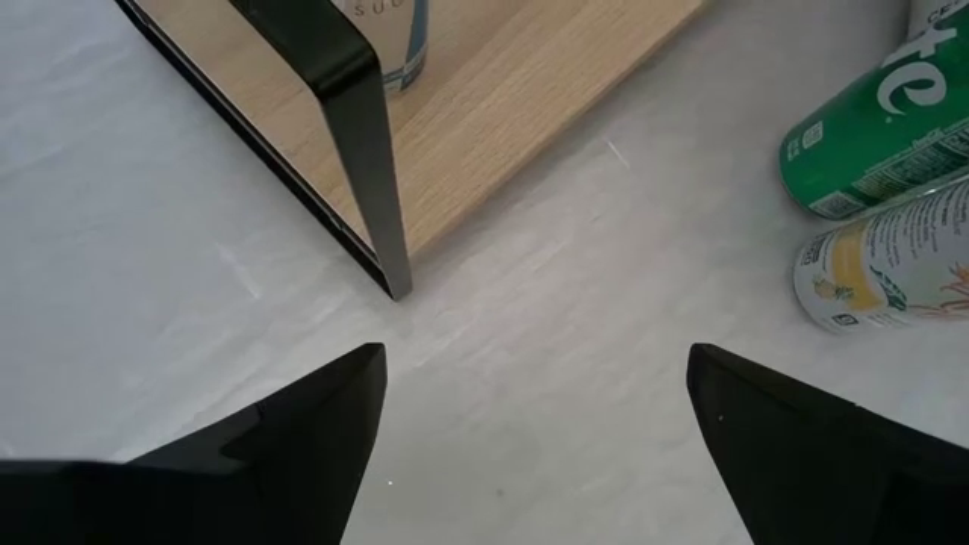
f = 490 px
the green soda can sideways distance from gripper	right 167 mm
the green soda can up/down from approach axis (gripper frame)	up 34 mm
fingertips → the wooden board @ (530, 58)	167 mm
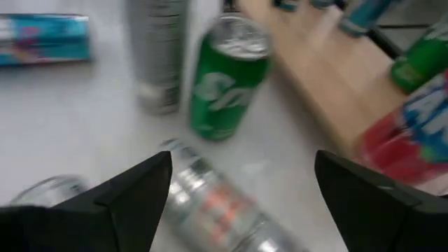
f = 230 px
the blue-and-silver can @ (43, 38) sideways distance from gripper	left 203 mm
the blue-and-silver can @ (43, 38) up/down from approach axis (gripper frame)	up 60 mm
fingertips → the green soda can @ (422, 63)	312 mm
